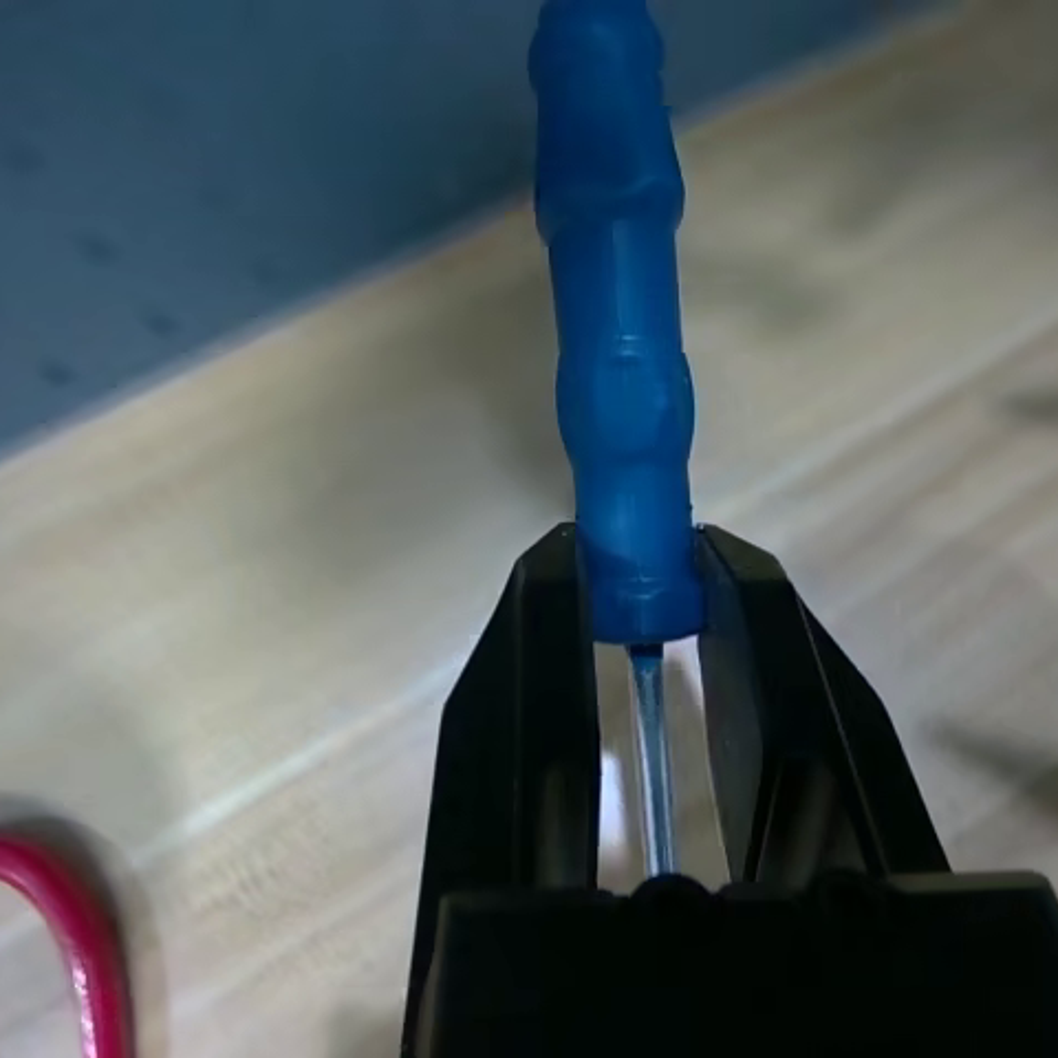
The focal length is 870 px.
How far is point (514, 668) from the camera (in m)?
0.096
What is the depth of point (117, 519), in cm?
19.9
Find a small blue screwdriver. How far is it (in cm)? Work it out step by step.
Position in the image: (618, 331)
Edges: (565, 439), (691, 433)
Size in pixels = √((691 − 565)² + (439 − 433)²) = 126 px
True size ≈ 1.9 cm
Depth = focal length × true size ÷ size in pixels = 870 × 1.9 ÷ 126 = 13.1 cm
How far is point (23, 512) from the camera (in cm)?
19.8
